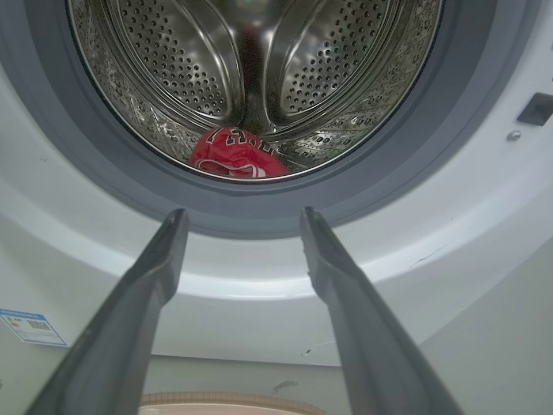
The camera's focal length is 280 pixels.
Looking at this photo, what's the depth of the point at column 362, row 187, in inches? 10.4 in
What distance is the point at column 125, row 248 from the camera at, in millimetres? 292 mm
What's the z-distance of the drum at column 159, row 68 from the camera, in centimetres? 54.2 cm
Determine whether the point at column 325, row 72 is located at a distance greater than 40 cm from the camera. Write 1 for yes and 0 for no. 1
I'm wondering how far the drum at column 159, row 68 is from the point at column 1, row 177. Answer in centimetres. 40.8 cm
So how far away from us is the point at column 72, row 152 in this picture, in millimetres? 212 mm
